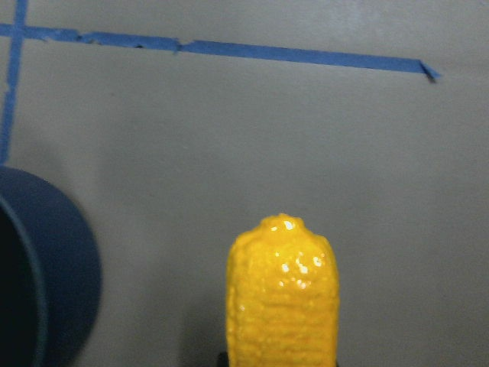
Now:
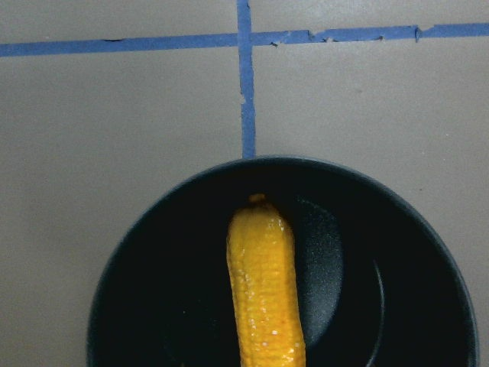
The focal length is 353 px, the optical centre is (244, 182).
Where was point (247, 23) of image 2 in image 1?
[23, 16]
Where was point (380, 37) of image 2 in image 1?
[140, 46]
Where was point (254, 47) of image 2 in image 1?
[25, 39]
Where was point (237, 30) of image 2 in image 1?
[12, 22]
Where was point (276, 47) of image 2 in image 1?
[46, 42]
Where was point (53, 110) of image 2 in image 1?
out of view
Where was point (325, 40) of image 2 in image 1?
[90, 42]
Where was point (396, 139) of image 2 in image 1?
[140, 145]
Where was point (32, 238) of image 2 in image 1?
out of view
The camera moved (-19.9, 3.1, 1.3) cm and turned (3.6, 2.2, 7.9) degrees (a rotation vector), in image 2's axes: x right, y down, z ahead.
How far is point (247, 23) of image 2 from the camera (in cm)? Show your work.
Match in image 1: (23, 16)
Lens distortion: small
Corrected for the turn = (23, 16) rotated by (-3.6, -2.2, -7.9) degrees = (-10, 71)
Shift in x = -10 - 247 = -257 px
Pixels from centre = -10 - 244 = -254 px
Depth = (focal length · move right - pixels from centre · move ahead) / shift = (353 · (-19.9) - (-254) · 1.3) / (-257) = (-7024.7 - (-330.2)) / (-257) = -6694.5 / (-257) = 26.0 cm
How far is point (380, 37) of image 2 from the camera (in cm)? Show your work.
Match in image 1: (140, 46)
Lens distortion: small
Corrected for the turn = (140, 46) rotated by (-3.6, -2.2, -7.9) degrees = (111, 85)
Shift in x = 111 - 380 = -269 px
Pixels from centre = 111 - 244 = -133 px
Depth = (focal length · move right - pixels from centre · move ahead) / shift = (353 · (-19.9) - (-133) · 1.3) / (-269) = (-7024.7 - (-172.9)) / (-269) = -6851.8 / (-269) = 25.5 cm
